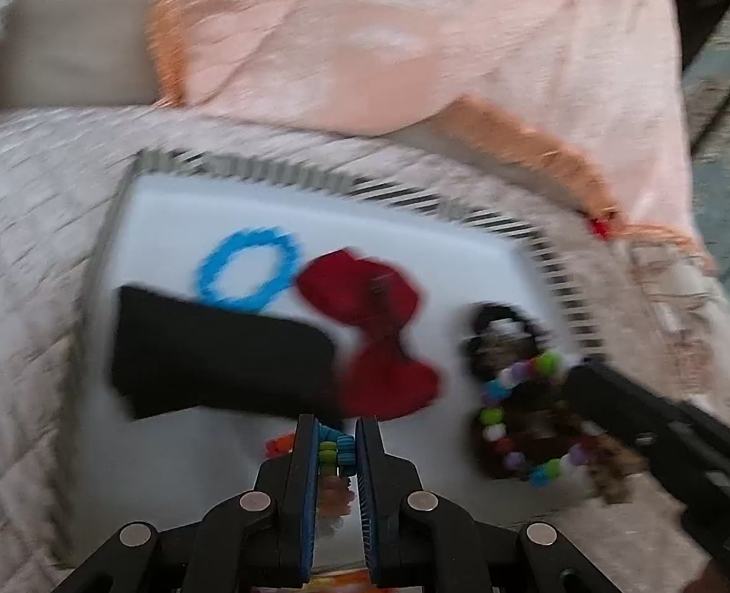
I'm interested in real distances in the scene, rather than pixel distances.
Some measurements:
[request] How far would I have to move to get from the spot at (459, 247) to the spot at (43, 259) in a straight line?
[reply] 29.8 centimeters
[request] farther from camera: the spot at (617, 229) than the spot at (43, 259)? Yes or no?
[reply] Yes
[request] How far does the spot at (208, 147) lie from the point of view of this shot?
[reply] 28.7 centimeters
